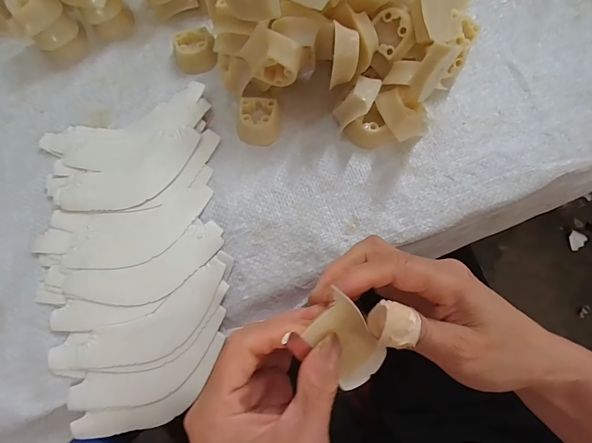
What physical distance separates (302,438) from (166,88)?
29.3 centimetres

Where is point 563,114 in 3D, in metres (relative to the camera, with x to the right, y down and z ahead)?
(0.226, -0.091, 0.291)

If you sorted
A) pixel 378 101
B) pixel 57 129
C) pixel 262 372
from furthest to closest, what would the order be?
pixel 57 129
pixel 378 101
pixel 262 372

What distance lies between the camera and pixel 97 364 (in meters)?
0.243

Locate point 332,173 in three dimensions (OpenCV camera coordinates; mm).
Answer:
(30, -39, 283)

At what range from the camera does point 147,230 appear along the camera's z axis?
0.871 feet

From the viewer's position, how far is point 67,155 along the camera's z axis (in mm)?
289

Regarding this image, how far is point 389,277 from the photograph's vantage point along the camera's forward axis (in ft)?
0.579

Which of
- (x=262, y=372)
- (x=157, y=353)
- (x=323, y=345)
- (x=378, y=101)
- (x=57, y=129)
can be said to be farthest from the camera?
(x=57, y=129)

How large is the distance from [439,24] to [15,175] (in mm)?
367

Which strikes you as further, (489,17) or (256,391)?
(489,17)

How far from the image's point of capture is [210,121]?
29.6 centimetres

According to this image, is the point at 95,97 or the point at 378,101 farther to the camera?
the point at 95,97

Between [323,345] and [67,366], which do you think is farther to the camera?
[67,366]

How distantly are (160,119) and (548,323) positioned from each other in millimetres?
1053

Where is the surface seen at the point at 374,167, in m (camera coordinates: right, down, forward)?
(0.065, -0.045, 0.284)

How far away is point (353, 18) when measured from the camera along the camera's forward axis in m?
0.246

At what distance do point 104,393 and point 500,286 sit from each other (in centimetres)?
99.0

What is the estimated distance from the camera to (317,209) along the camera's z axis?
10.81 inches

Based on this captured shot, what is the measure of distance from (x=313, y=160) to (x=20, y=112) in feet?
0.856

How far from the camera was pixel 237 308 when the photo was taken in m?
0.256

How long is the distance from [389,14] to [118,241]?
0.268 metres

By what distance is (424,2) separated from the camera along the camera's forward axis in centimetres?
26.7
